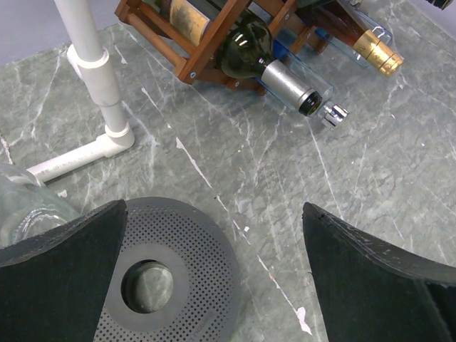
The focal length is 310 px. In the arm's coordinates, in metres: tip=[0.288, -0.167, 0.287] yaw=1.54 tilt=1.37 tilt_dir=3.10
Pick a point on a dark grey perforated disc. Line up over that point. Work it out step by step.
Dark grey perforated disc: pixel (209, 263)
Spot straight below the gripper: (205, 278)
Offset right in the image ≈ 0.005 m
Offset up in the image ≈ 0.015 m
Image right, in the arm's axes = (cos(yaw), sin(yaw)) = (cos(1.54), sin(1.54)) = (0.031, 1.000)
Image up, in the arm's axes = (-sin(yaw), cos(yaw)) = (-1.000, 0.031)
Move = offset right × image right + offset up × image up = 0.005 × (0.031, 1.000) + 0.015 × (-1.000, 0.031) = (-0.015, 0.005) m
Goal = tip + move = (0.288, -0.167) + (-0.015, 0.005) = (0.273, -0.162) m
Distance to move = √((-0.015)² + 0.005²) = 0.016 m
Lined up to begin with (within 0.02 m)? 0.016 < 0.02, so yes
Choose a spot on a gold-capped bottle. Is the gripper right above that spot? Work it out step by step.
Gold-capped bottle: pixel (376, 51)
Spot straight below the gripper: (205, 278)
Offset right in the image ≈ 0.210 m
Offset up in the image ≈ 0.275 m
Image right, in the arm's axes = (cos(yaw), sin(yaw)) = (cos(1.54), sin(1.54)) = (0.031, 1.000)
Image up, in the arm's axes = (-sin(yaw), cos(yaw)) = (-1.000, 0.031)
Move = offset right × image right + offset up × image up = 0.210 × (0.031, 1.000) + 0.275 × (-1.000, 0.031) = (-0.268, 0.219) m
Goal = tip + move = (0.288, -0.167) + (-0.268, 0.219) = (0.020, 0.052) m
Distance to move = √((-0.268)² + 0.219²) = 0.346 m
Lined up (within 0.02 m)? 0.346 ≥ 0.02, so no
